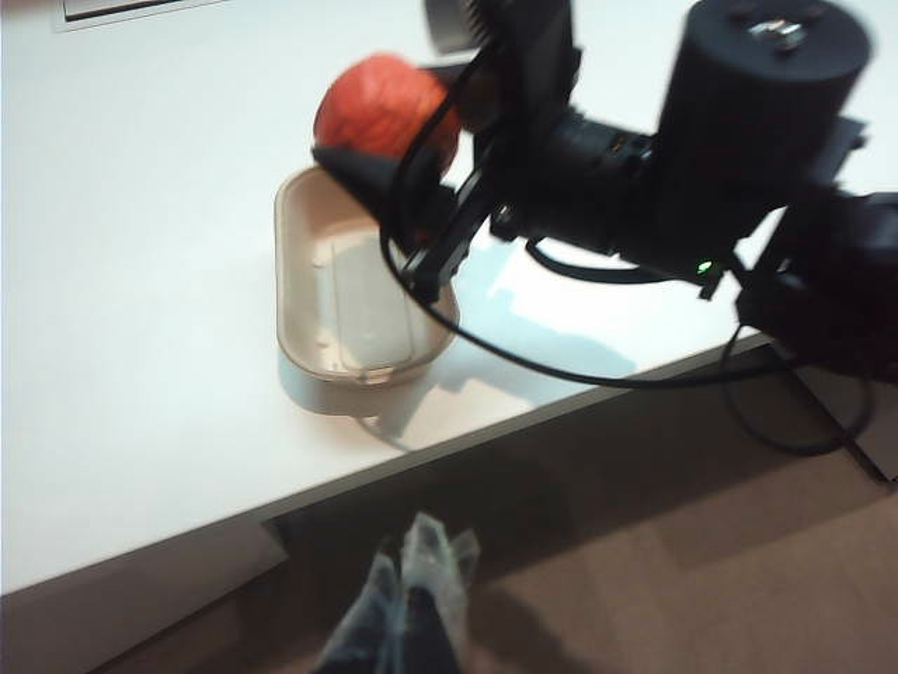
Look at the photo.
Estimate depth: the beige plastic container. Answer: The depth is 45.5 cm.
